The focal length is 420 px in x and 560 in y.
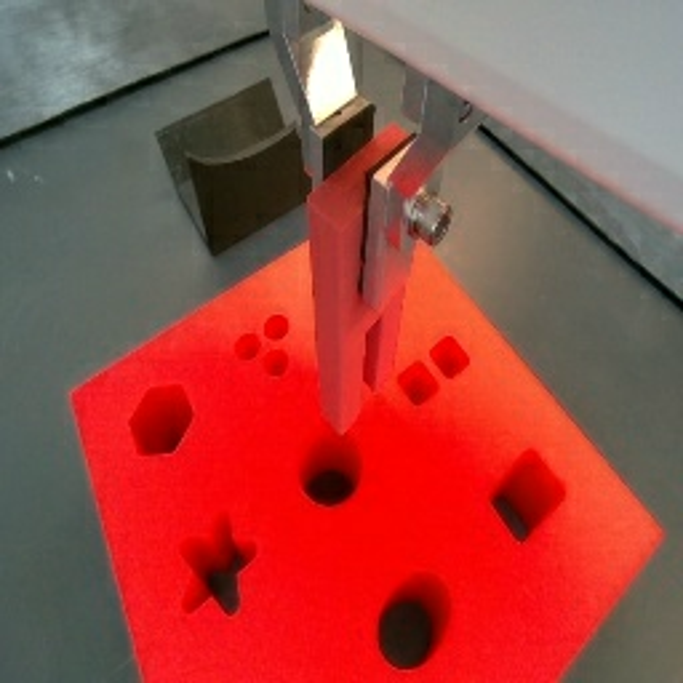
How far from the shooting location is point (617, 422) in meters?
0.284

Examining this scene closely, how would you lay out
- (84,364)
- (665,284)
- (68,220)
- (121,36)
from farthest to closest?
1. (121,36)
2. (68,220)
3. (665,284)
4. (84,364)

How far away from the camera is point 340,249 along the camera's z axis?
123 millimetres

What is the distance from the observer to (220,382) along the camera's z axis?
240mm

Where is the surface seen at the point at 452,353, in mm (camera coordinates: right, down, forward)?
(73, 4, 257)

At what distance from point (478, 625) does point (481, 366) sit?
106 mm

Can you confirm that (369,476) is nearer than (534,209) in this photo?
Yes

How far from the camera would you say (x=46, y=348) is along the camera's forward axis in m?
0.314

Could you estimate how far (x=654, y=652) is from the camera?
224 mm

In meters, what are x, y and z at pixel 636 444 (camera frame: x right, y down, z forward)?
(0.203, 0.050, 0.277)

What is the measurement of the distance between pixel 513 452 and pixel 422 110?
0.536 ft

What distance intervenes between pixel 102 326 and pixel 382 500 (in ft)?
0.802

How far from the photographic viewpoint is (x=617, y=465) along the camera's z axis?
271 millimetres

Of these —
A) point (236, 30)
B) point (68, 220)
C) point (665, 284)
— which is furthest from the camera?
point (236, 30)

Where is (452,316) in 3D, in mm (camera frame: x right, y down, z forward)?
(74, -13, 261)

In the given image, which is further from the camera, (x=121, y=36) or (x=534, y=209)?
(x=121, y=36)

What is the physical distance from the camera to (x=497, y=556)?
0.197 metres

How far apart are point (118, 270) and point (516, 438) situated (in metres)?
0.318

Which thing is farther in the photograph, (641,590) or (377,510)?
(641,590)

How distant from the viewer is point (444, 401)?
23.4 centimetres

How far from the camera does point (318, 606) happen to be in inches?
7.40

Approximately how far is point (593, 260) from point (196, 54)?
1.488 feet

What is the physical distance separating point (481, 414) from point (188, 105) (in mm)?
402
